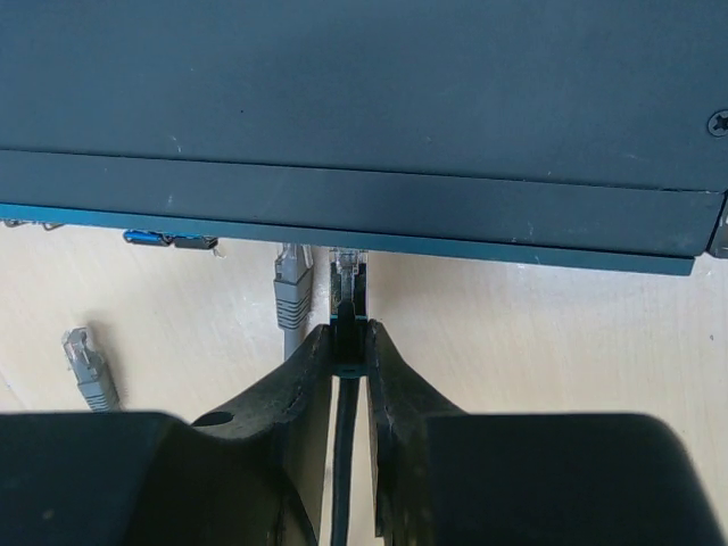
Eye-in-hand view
The spot at pixel [187, 208] sits 12 cm from the camera.
The spot at pixel [156, 374] appears at a camera distance of 20 cm.
The spot at pixel [638, 179] has a depth from the camera of 10 cm.
Going straight from the spot at pixel [312, 481] to the spot at pixel [638, 179] covers 10 cm.
Along the optical axis, the spot at pixel [528, 273] is offset behind the spot at pixel [461, 253] by 4 cm.
The distance between the lens and the spot at pixel [414, 38] is 10 cm.
The depth of the spot at pixel [312, 481] is 9 cm.
The straight-line distance between the spot at pixel [156, 374] and the spot at pixel [187, 208] is 11 cm.
